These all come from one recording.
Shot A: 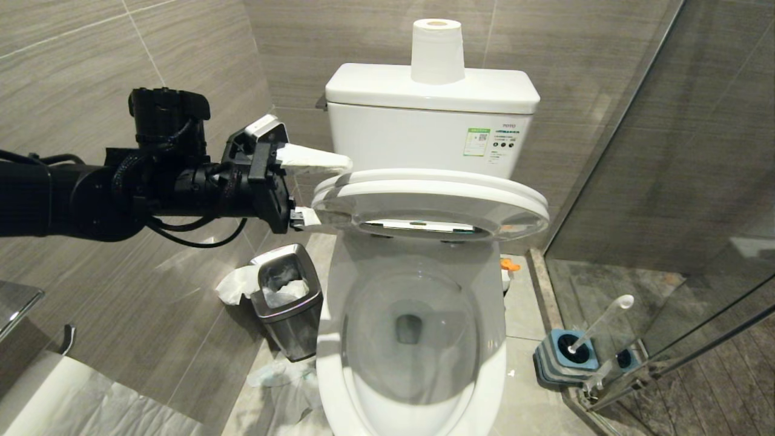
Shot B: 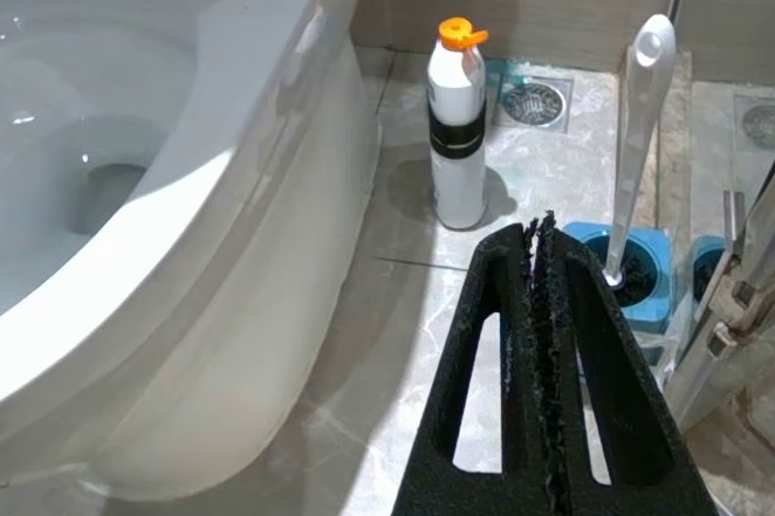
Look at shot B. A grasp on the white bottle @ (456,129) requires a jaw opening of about 5.5 cm.
